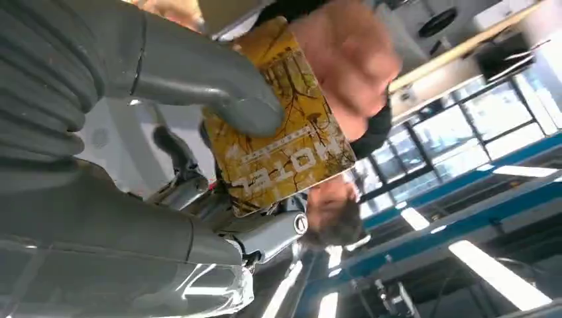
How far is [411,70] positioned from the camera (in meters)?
2.27

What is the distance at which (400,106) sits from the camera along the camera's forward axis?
105.38 inches
